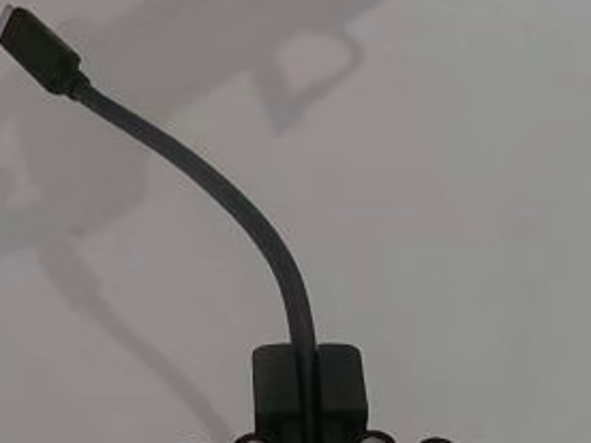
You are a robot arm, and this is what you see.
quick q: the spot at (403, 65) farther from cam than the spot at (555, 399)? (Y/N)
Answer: Y
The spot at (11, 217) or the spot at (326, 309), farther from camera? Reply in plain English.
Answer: The more distant is the spot at (11, 217).
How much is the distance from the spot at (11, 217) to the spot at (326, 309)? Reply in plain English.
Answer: That's roughly 5.9 inches.
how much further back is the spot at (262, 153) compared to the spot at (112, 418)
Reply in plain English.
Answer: Looks like 2.0 inches.
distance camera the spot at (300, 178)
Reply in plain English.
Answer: It's 13.4 inches away.
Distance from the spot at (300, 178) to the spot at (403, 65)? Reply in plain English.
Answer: Just about 2.7 inches.
